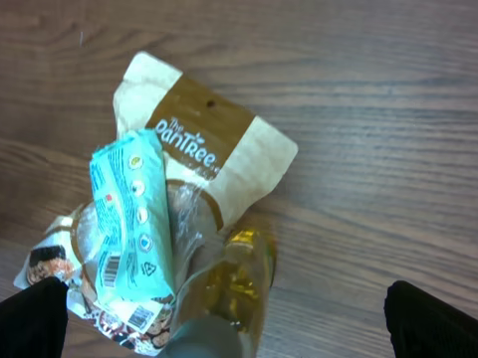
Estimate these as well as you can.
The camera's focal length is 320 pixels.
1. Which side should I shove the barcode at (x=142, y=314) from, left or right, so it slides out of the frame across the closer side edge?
Right.
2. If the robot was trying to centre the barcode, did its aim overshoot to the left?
No.
